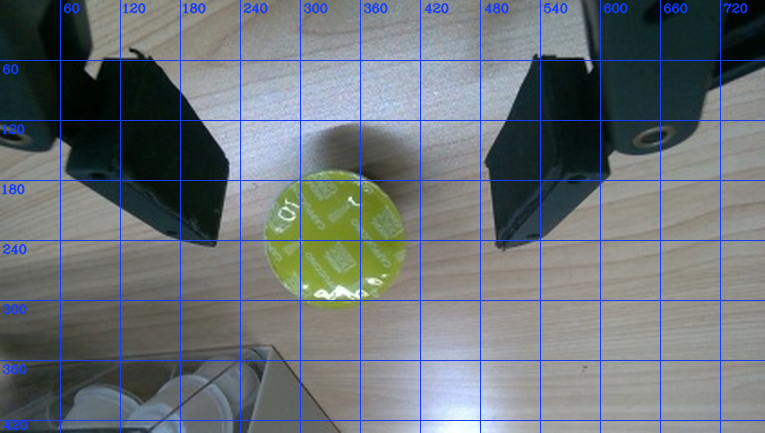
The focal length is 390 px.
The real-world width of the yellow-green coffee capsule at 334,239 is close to 5 cm.
